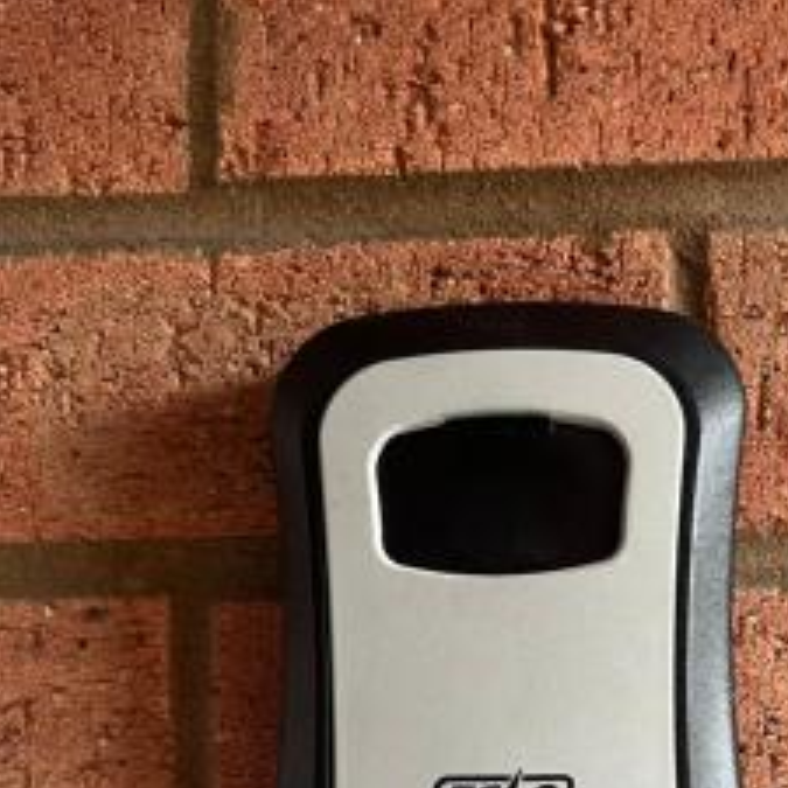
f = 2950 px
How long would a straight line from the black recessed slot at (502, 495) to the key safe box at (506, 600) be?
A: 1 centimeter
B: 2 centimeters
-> B
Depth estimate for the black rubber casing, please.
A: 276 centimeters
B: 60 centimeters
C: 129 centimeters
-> B
